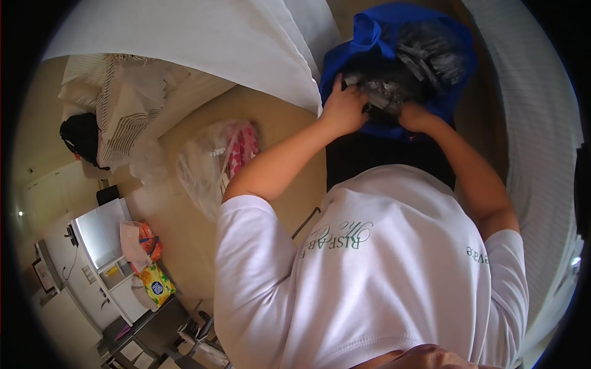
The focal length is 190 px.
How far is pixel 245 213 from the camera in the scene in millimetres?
266

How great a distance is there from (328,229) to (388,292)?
0.317 feet

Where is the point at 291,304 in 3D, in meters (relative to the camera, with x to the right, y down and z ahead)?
(-0.009, 0.111, 0.163)

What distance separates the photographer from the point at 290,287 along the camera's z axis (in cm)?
18.0

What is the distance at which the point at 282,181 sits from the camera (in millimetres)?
331

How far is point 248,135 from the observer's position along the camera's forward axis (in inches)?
28.48

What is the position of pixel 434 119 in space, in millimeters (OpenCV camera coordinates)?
(260, -140, 281)

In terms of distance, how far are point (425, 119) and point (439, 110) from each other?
0.141 ft

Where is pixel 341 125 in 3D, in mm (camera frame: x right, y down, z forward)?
(79, -129, 346)

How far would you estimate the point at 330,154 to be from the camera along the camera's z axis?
0.82m

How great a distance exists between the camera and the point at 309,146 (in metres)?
0.33

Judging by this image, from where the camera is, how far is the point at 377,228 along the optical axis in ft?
0.60

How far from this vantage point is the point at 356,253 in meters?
0.18

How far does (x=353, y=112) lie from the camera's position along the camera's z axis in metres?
0.35
